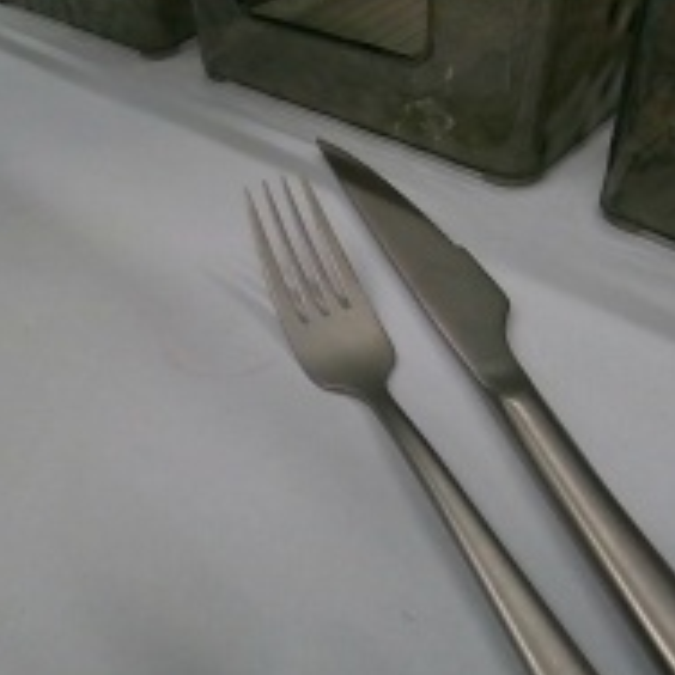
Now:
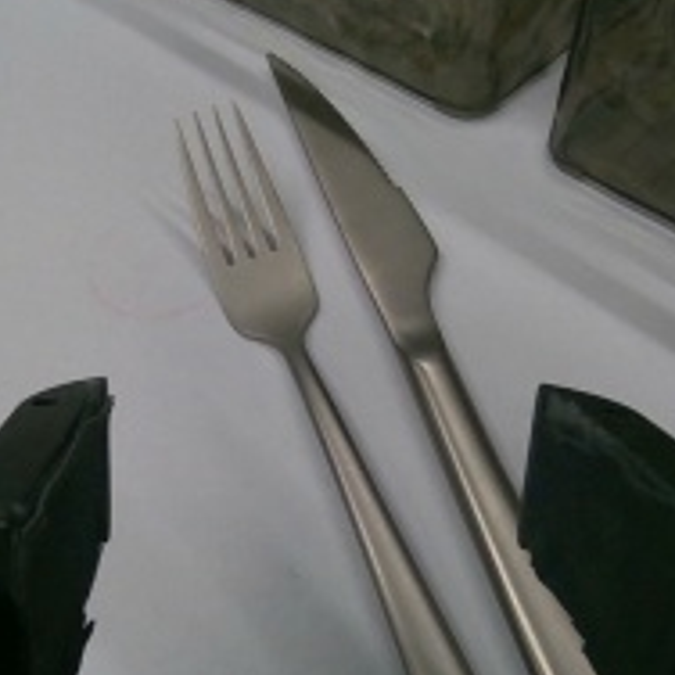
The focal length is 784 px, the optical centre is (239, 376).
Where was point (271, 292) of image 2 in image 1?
[346, 346]
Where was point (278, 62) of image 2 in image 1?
[328, 146]
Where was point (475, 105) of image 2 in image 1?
[523, 173]
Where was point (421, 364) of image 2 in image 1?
[512, 403]
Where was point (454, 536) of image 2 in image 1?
[572, 568]
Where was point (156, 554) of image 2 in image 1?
[259, 603]
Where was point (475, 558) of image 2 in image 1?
[599, 588]
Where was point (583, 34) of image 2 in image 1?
[631, 92]
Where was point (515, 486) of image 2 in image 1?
[632, 516]
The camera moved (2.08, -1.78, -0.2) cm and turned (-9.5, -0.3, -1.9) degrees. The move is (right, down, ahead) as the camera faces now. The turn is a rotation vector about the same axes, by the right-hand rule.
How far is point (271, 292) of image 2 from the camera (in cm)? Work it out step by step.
Match in image 1: (346, 346)
Lens distortion: small
With the camera's turn undone = (346, 346) rotated by (9.5, 0.3, 1.9) degrees = (356, 217)
Disparity in x = 356 - 271 = 85 px
Pixels from centre = 356 - 239 = 117 px
Depth = (focal length * move right - pixels from centre * move ahead) / disparity = (784 * 2.08 - 117 * (-0.2)) / 85 = (1630.72 - (-23.4)) / 85 = 1654.12 / 85 = 19.5 cm
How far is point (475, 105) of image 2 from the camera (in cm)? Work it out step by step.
Match in image 1: (523, 173)
Lens distortion: small
With the camera's turn undone = (523, 173) rotated by (9.5, 0.3, 1.9) degrees = (554, 37)
Disparity in x = 554 - 475 = 79 px
Pixels from centre = 554 - 239 = 315 px
Depth = (focal length * move right - pixels from centre * move ahead) / disparity = (784 * 2.08 - 315 * (-0.2)) / 79 = (1630.72 - (-63)) / 79 = 1693.72 / 79 = 21.4 cm
